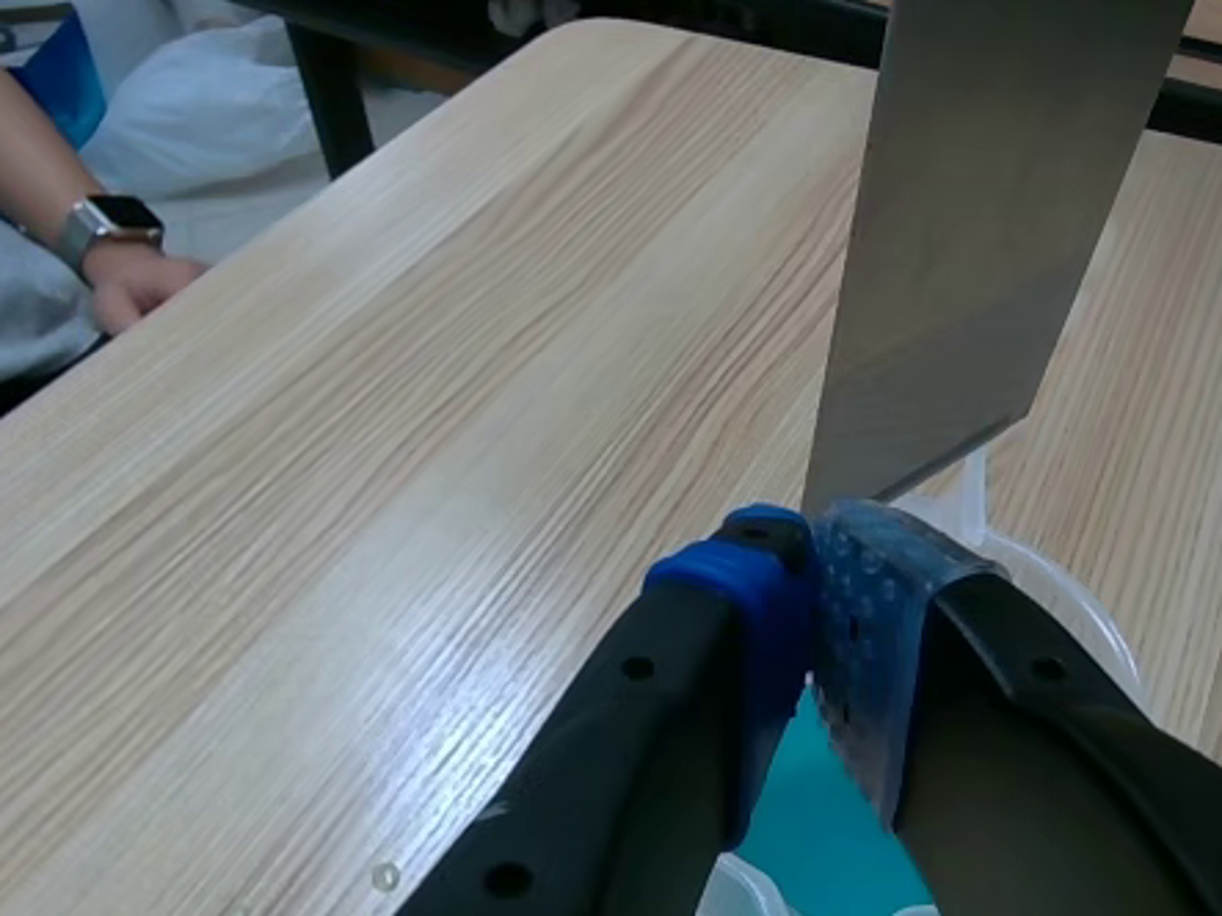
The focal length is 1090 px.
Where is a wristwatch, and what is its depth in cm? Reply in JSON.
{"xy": [100, 216], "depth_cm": 68.8}
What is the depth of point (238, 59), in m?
1.79
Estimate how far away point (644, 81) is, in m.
0.54
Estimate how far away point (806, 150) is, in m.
0.50
